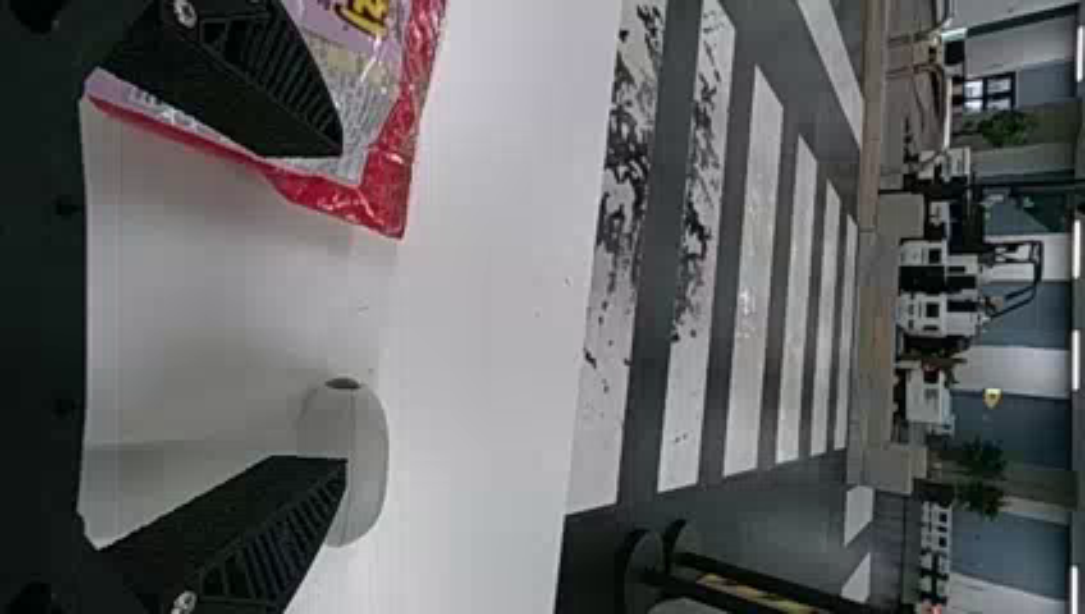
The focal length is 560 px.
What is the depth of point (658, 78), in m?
2.165
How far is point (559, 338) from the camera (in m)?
0.444
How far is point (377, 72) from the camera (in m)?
0.254
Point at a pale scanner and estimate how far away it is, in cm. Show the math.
Position in the image: (346, 436)
Opposite edges: (342, 377), (342, 546)
Apparent size = 546 - 377 = 169 px
Real size ≈ 7.5 cm
Distance = focal length · real size / apparent size = 560 · 7.5 / 169 = 24.9 cm
